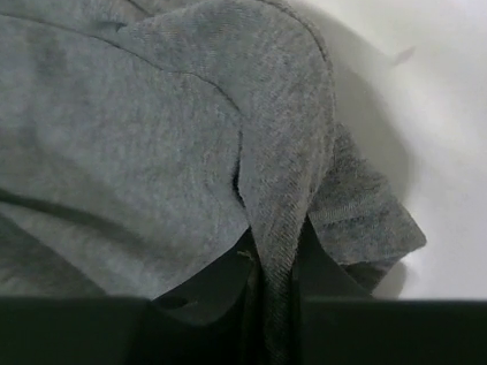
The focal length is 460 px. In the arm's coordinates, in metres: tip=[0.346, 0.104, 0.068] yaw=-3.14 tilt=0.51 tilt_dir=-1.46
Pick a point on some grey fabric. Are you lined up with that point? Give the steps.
Grey fabric: pixel (120, 121)
Going straight down, the gripper lands at: (290, 158)
Error right in the picture ≈ -0.069 m
Error up in the picture ≈ 0.021 m
Picture right, in the arm's axes = (cos(yaw), sin(yaw)) = (cos(-3.14), sin(-3.14)) = (-1.000, -0.002)
Picture up, in the arm's axes = (-sin(yaw), cos(yaw)) = (0.002, -1.000)
Move = error right × picture right + error up × picture up = -0.069 × (-1.000, -0.002) + 0.021 × (0.002, -1.000) = (0.069, -0.021) m
Goal = tip + move = (0.346, 0.104) + (0.069, -0.021) = (0.415, 0.083) m
Length of the move = √(0.069² + (-0.021)²) = 0.072 m
Lined up (within 0.02 m)? 0.072 ≥ 0.02, so no
